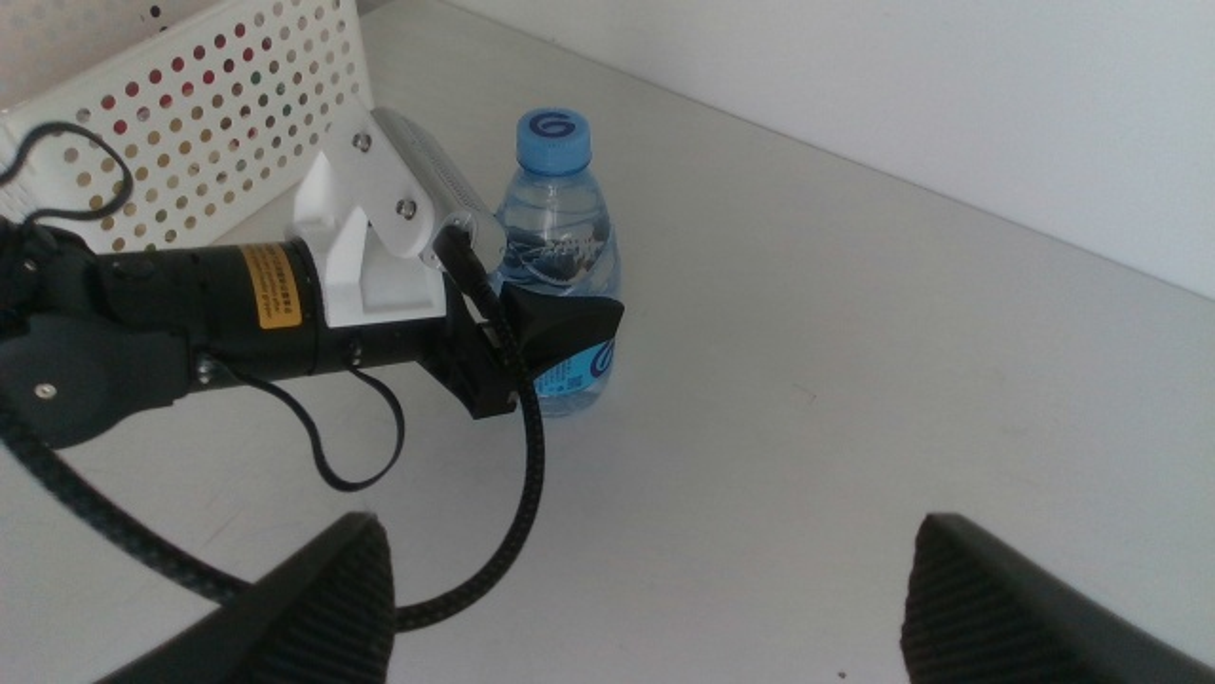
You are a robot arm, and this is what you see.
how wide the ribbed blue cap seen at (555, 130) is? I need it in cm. 3.0 cm
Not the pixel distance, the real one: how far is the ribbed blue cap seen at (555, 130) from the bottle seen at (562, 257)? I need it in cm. 5.4 cm
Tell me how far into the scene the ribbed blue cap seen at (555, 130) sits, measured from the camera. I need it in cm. 35.9 cm
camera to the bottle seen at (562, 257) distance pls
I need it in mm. 374 mm
